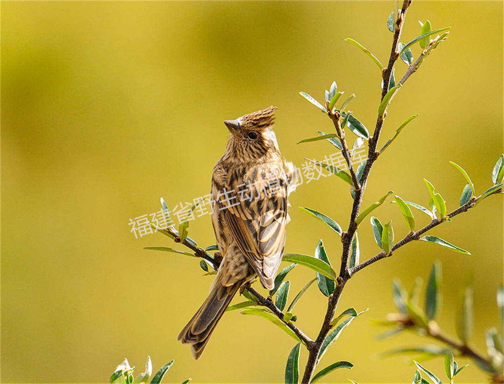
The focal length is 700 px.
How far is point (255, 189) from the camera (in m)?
0.416
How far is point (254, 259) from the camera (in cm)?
37.0
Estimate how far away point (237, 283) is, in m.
0.370
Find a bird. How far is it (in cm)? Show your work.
Position in the image: (244, 216)
Edge pixels: (197, 357), (272, 106)
Span in pixels = sqrt((272 - 197)^2 + (357 - 106)^2) = 262 px
Real span: about 15.2 cm
Distance from the camera = focal length * real span / span in pixels = 700 * 15.2 / 262 = 40.6 cm
